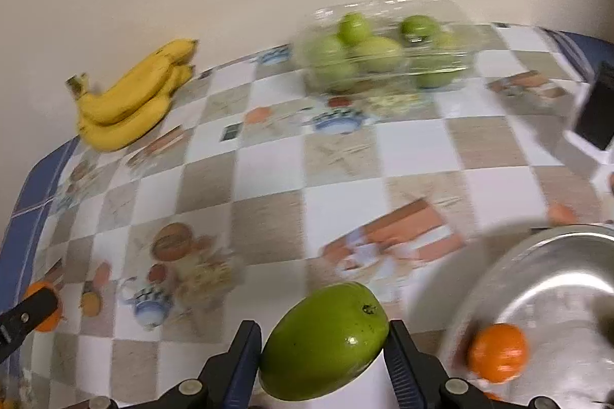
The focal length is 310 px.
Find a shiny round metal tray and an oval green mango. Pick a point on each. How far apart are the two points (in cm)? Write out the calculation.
Shiny round metal tray: pixel (570, 265), depth ~ 17.1 cm
Oval green mango: pixel (324, 349), depth ~ 10.0 cm
Difference across the image ~ 18.0 cm
Depth difference = 17.1 - 10.0 = 7.1 cm
Total distance = sqrt(difference across the image**2 + depth difference**2) = sqrt(18.0**2 + 7.1**2) = 19.3 cm
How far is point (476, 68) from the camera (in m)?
0.28
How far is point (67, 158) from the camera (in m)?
0.43
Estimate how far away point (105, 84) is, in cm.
37.9
